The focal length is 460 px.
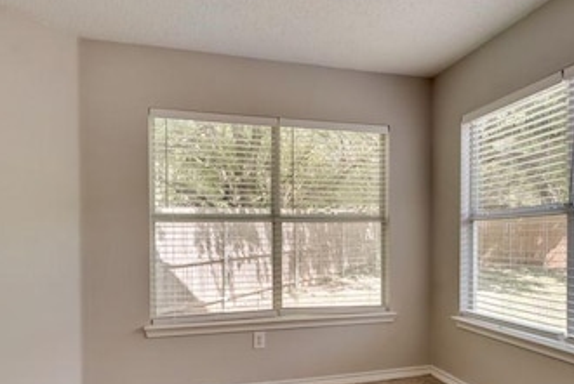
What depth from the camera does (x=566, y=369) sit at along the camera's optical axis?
2386mm

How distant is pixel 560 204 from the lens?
8.31ft

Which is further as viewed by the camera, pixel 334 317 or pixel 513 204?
pixel 334 317

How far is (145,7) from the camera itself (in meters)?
2.89

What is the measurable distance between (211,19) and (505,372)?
9.63 feet

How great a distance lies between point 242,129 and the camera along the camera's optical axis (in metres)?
3.55

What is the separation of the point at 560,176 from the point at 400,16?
1.34m

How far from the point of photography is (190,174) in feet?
11.2

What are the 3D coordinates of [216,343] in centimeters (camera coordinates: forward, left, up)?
(336, 51, -112)

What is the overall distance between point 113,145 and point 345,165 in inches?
67.7

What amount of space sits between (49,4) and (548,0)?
113 inches

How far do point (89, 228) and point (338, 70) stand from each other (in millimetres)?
2203

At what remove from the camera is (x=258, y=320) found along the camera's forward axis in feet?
11.2

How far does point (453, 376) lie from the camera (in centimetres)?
343

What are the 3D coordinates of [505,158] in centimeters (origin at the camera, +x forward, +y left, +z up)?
(306, -147, 21)

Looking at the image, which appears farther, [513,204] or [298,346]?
[298,346]

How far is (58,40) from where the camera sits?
128 inches

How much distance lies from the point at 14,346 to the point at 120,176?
49.2 inches

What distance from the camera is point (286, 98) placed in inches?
144

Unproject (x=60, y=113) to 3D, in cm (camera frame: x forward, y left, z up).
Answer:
(320, 148, 50)
